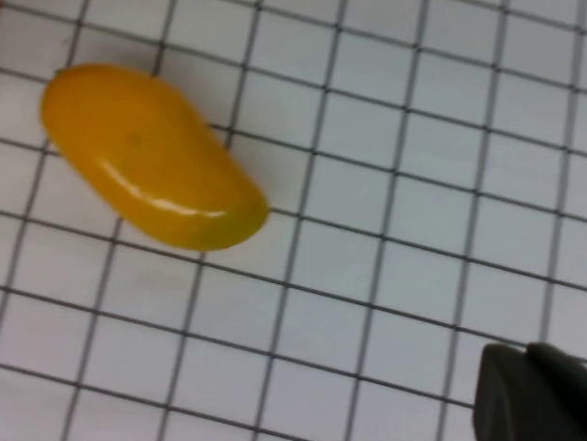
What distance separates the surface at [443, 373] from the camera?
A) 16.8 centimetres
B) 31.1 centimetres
B) 31.1 centimetres
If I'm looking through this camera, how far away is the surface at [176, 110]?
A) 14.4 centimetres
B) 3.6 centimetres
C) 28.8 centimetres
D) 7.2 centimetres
C) 28.8 centimetres
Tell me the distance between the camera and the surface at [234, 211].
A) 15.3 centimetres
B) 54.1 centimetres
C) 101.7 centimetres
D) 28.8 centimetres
D) 28.8 centimetres
